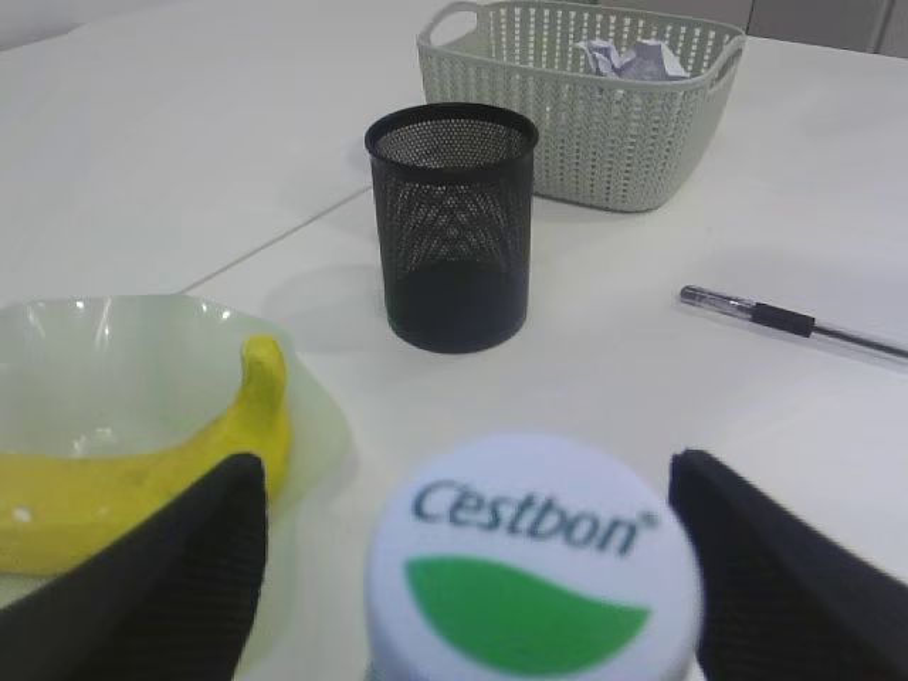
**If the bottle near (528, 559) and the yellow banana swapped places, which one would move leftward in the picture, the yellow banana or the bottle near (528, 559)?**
the bottle

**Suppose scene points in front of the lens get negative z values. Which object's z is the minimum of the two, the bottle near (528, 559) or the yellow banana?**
the yellow banana

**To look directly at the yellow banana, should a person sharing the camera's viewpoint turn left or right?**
left

